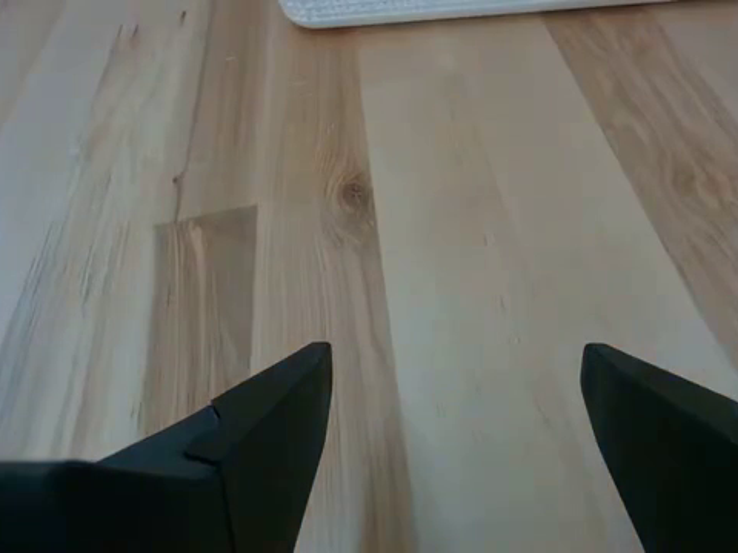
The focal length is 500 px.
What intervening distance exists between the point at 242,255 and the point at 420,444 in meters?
0.092

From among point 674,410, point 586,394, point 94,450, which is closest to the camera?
point 674,410

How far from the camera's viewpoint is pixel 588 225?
159 millimetres

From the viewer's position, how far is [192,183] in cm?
20.4

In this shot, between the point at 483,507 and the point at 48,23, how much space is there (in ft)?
1.112

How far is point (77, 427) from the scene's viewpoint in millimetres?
155

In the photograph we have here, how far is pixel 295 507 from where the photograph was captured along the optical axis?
0.086m

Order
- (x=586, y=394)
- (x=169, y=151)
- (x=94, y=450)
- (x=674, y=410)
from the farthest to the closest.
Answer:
(x=169, y=151) > (x=94, y=450) > (x=586, y=394) > (x=674, y=410)

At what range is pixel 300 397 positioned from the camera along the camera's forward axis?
0.086m

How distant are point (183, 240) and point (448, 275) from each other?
9.8 centimetres

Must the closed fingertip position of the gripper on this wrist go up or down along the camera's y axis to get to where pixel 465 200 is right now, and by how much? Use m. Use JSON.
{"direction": "up", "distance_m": 0.047}

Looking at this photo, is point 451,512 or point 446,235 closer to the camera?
point 451,512

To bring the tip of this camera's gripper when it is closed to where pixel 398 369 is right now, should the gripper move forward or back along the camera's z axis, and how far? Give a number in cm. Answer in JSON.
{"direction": "forward", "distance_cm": 3.7}

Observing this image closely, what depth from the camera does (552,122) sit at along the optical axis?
18.7 centimetres

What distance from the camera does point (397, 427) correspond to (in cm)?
13.5

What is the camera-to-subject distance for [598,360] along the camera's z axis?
9.5cm

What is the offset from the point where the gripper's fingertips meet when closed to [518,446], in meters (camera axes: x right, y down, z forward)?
(0.019, 0.025, 0.019)

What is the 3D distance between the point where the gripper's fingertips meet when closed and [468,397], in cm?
3.3

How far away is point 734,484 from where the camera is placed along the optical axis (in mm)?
59

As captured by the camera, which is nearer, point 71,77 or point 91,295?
point 91,295

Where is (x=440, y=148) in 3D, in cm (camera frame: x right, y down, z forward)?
(2.8, -4.9, 19.0)

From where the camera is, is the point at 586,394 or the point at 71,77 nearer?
the point at 586,394

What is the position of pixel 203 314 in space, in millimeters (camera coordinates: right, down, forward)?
(-54, 12, 169)

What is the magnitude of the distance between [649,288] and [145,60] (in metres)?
0.253

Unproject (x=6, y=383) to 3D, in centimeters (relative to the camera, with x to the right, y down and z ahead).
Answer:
(-11.5, 3.4, 16.8)

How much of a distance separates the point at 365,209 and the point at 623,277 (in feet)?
0.293
